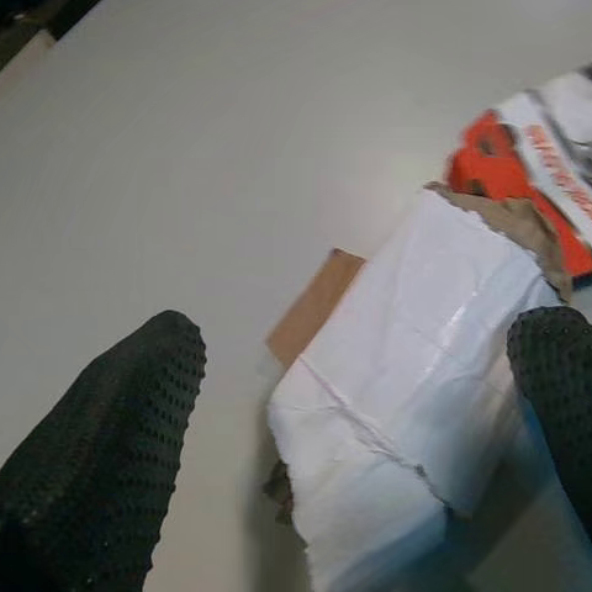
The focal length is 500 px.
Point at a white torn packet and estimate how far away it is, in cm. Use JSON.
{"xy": [413, 369], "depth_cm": 10.5}
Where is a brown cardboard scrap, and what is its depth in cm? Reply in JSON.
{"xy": [313, 301], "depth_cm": 15.8}
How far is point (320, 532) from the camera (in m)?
0.100
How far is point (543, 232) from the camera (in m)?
0.124
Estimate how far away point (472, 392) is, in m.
0.104
